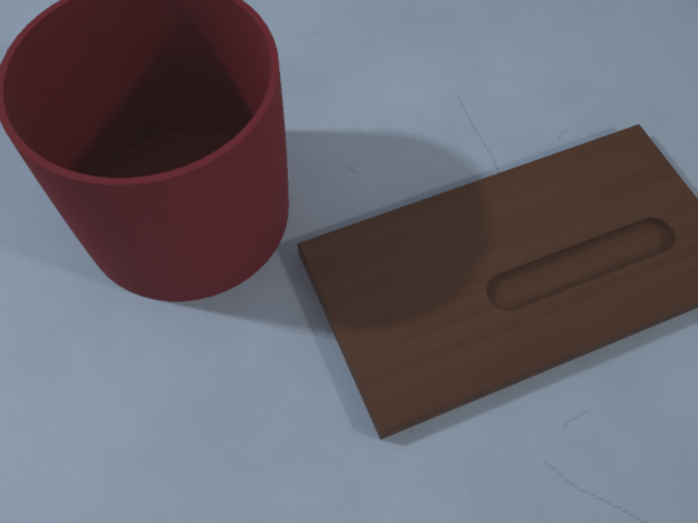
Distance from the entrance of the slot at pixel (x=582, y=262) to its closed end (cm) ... 0.4 cm
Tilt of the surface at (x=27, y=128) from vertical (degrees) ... 1°
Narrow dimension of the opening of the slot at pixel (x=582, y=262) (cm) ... 1.5 cm
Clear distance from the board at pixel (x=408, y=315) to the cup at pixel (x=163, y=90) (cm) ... 0.8 cm
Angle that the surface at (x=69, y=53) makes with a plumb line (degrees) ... 1°
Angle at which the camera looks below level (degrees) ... 61°
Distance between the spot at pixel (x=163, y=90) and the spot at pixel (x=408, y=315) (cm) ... 12.7 cm
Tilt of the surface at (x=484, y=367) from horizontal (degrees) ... 0°
